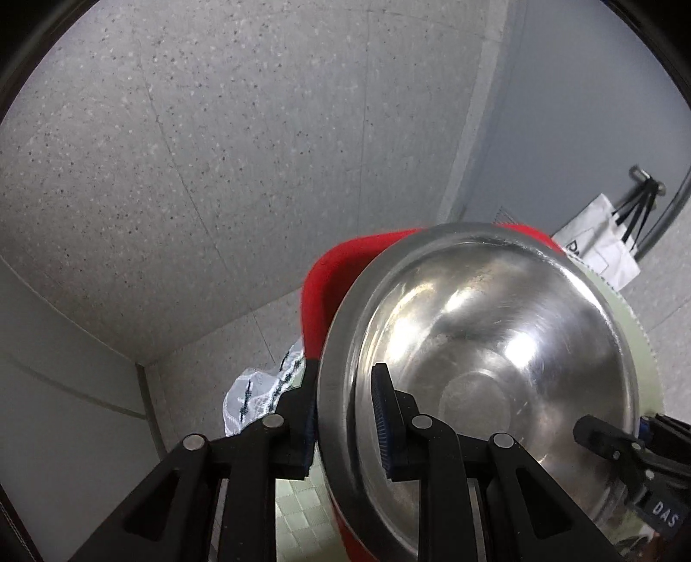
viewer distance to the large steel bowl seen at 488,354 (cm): 19.0
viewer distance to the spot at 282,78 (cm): 38.6
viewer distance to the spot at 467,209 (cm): 111.6
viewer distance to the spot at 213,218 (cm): 60.5
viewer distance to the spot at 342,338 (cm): 11.8
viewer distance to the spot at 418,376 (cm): 18.1
